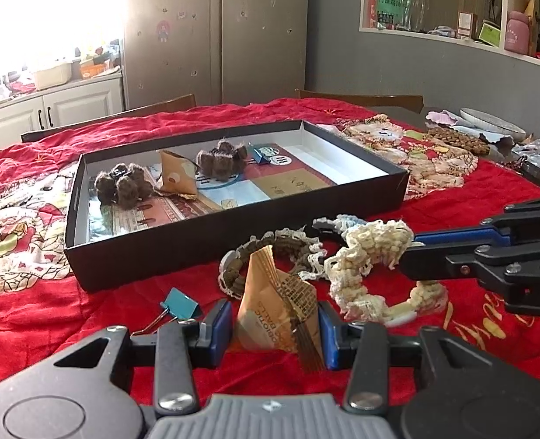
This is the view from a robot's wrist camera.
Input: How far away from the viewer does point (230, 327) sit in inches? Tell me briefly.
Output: Approximately 5.3 inches.
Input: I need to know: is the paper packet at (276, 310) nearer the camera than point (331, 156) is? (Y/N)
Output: Y
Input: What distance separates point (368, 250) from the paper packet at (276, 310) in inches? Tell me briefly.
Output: Somewhere around 2.7 inches.
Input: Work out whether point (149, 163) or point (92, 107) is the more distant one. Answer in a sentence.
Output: The more distant is point (92, 107).
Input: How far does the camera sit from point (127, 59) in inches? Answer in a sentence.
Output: The camera is 46.4 inches from point (127, 59).
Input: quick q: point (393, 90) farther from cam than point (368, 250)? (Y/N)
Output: Y
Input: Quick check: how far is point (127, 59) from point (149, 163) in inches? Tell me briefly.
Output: Close to 43.4 inches.
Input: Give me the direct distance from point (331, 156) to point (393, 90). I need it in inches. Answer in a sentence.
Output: I get 38.9 inches.
